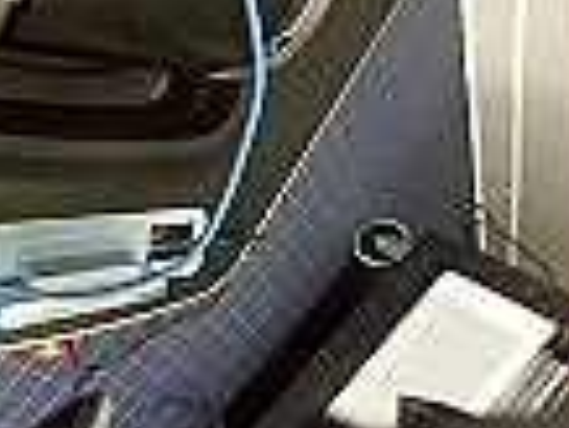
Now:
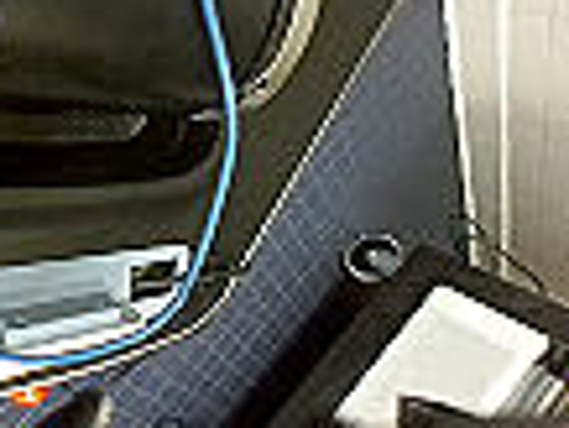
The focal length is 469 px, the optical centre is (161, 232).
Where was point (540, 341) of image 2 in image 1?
[545, 326]
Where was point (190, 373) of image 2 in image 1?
[195, 352]
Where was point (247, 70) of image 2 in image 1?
[274, 24]
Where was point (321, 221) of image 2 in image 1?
[330, 205]
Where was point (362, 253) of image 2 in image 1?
[371, 237]
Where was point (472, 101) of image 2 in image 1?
[484, 91]
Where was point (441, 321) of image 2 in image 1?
[446, 305]
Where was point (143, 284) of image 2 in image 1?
[158, 247]
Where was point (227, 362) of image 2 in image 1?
[232, 343]
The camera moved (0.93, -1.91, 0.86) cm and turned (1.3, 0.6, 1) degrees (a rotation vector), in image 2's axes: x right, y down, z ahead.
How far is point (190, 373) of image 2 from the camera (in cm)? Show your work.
Match in image 1: (195, 352)
Lens distortion: small
Corrected for the turn = (195, 352) rotated by (-1.3, -0.6, -1) degrees = (192, 363)
Disparity in y = 363 - 373 = -10 px
Pixels from centre = 363 - 232 = 131 px
Depth = (focal length * move down - pixels from centre * move ahead) / disparity = (469 * (-1.91) - 131 * 0.86) / (-10) = (-895.79 - 112.66) / (-10) = -1008.45 / (-10) = 100.8 cm
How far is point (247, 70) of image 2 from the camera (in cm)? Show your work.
Match in image 1: (274, 24)
Lens distortion: small
Corrected for the turn = (274, 24) rotated by (-1.3, -0.6, -1) degrees = (264, 35)
Disparity in y = 35 - 70 = -35 px
Pixels from centre = 35 - 232 = -197 px
Depth = (focal length * move down - pixels from centre * move ahead) / disparity = (469 * (-1.91) - (-197) * 0.86) / (-35) = (-895.79 - (-169.42)) / (-35) = -726.37 / (-35) = 20.8 cm
